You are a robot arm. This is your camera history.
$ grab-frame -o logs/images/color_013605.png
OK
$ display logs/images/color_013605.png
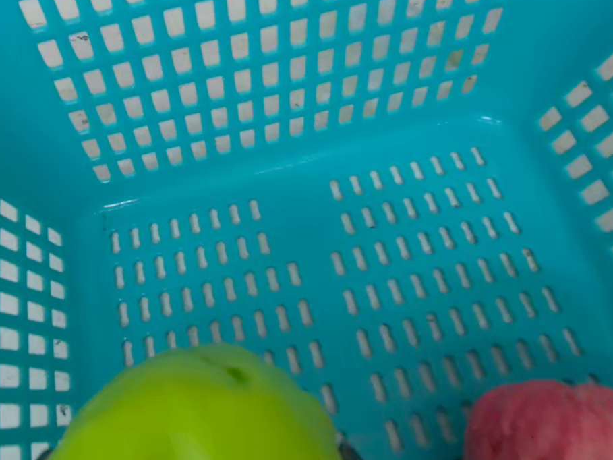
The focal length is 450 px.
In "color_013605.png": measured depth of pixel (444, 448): 0.180 metres
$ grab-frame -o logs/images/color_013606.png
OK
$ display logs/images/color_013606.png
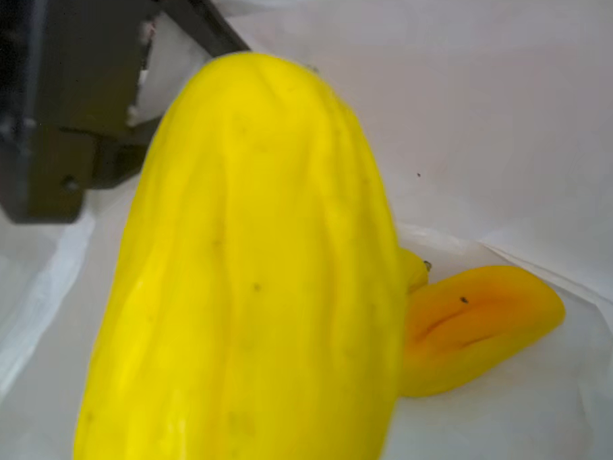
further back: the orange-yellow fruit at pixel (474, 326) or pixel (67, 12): the orange-yellow fruit at pixel (474, 326)
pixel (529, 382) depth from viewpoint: 0.312 metres
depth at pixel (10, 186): 0.085 metres
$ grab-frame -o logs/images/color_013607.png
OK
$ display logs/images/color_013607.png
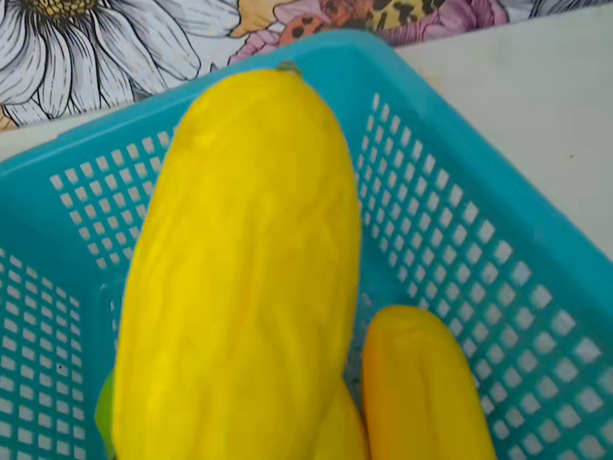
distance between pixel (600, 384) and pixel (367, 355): 0.086 metres
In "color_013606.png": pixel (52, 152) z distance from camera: 0.085 metres
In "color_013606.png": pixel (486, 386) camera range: 0.308 metres
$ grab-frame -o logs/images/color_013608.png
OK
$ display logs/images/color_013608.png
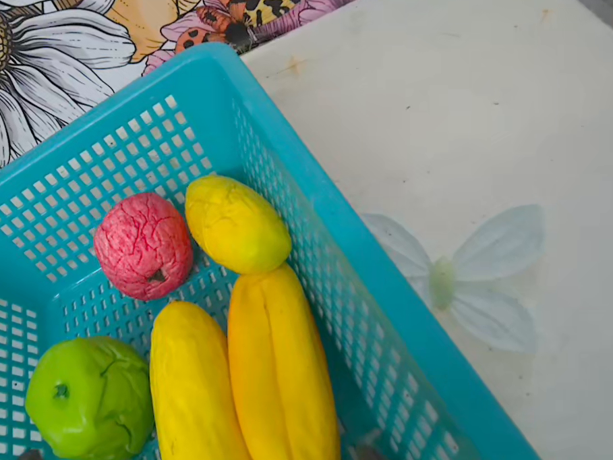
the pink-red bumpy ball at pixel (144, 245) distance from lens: 0.273 metres
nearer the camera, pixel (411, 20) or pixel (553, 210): pixel (553, 210)
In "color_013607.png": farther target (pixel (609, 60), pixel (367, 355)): pixel (609, 60)
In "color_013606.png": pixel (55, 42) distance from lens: 0.076 metres
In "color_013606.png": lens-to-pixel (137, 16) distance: 0.086 metres
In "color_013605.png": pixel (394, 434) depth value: 0.182 metres
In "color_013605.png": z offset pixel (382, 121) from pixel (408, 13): 0.040 metres
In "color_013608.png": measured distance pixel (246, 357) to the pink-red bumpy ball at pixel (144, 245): 0.092 metres
